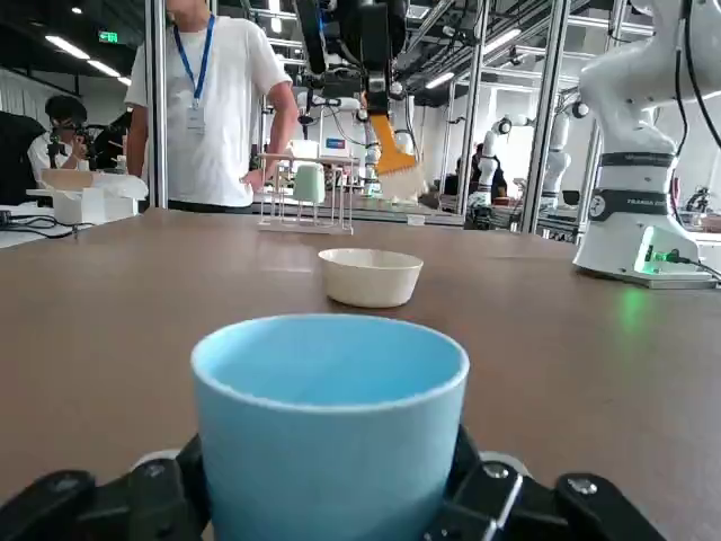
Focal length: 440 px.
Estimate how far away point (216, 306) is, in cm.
43.4
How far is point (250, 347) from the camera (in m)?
0.136
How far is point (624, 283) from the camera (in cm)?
70.4
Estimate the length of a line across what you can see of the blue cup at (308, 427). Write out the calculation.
Actual size ≈ 5.9 cm
Edges: (199, 427), (457, 427)
Size in the image = 457 - 199 = 258 px
